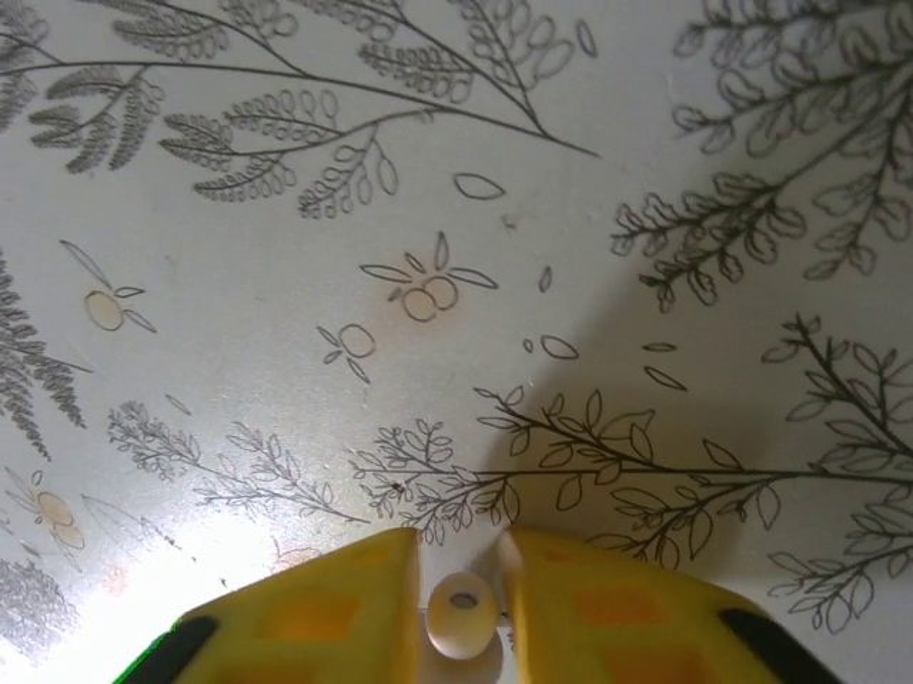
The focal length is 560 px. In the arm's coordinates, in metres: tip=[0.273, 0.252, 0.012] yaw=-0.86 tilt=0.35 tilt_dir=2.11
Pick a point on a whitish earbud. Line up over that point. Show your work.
Whitish earbud: pixel (461, 610)
Where the gripper would land: (467, 553)
Error right in the picture: about 0.001 m
Error up in the picture: about -0.003 m
Picture right, in the arm's axes = (cos(yaw), sin(yaw)) = (cos(-0.86), sin(-0.86)) = (0.652, -0.758)
Picture up, in the arm's axes = (-sin(yaw), cos(yaw)) = (0.758, 0.652)
Move = error right * picture right + error up * picture up = 0.001 * (0.652, -0.758) + (-0.003) * (0.758, 0.652) = (-0.002, -0.003) m
Target = tip + move = (0.273, 0.252) + (-0.002, -0.003) = (0.271, 0.249) m
Length of the move = sqrt((-0.002)^2 + (-0.003)^2) = 0.004 m
Lined up before the move (within 0.02 m)? 0.004 < 0.02, so yes
